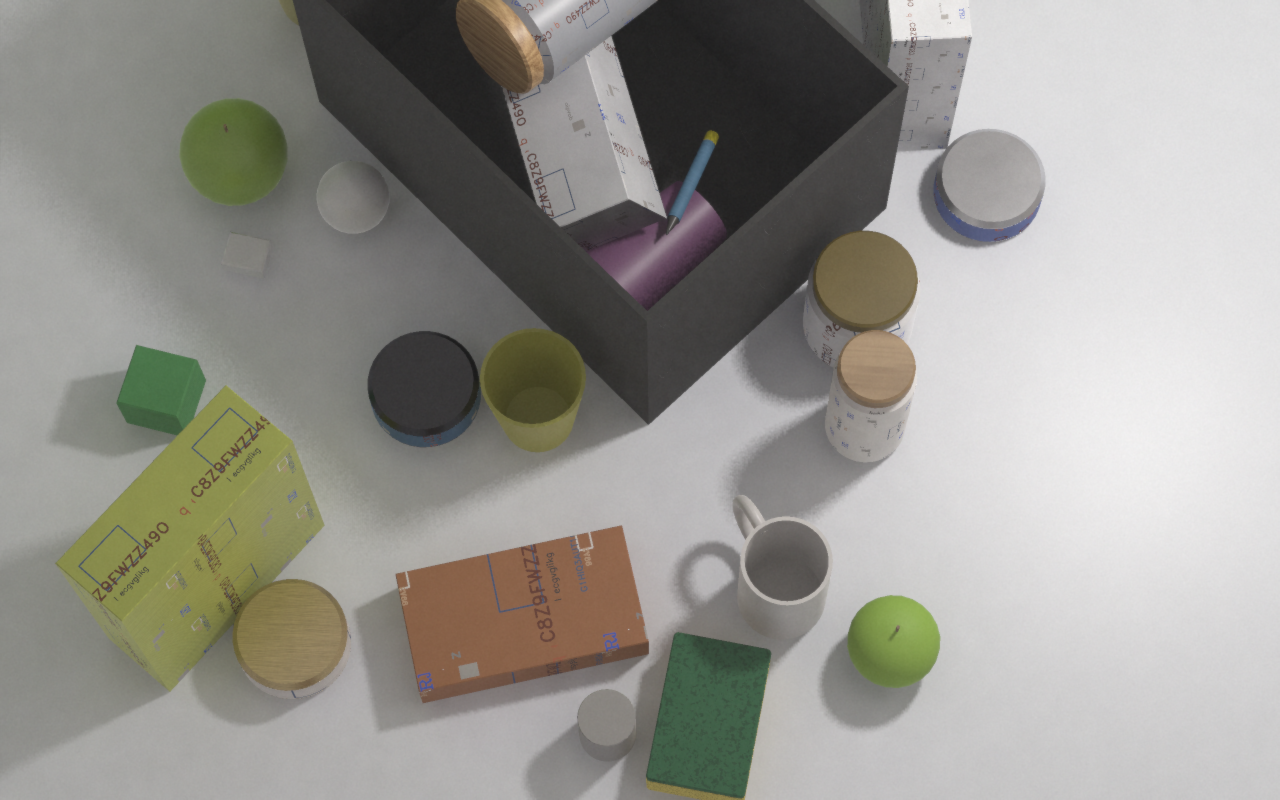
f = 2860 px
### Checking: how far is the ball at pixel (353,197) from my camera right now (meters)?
approximately 2.20 meters

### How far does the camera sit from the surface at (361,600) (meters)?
approximately 2.15 meters

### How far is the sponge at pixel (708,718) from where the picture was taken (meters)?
approximately 2.08 meters

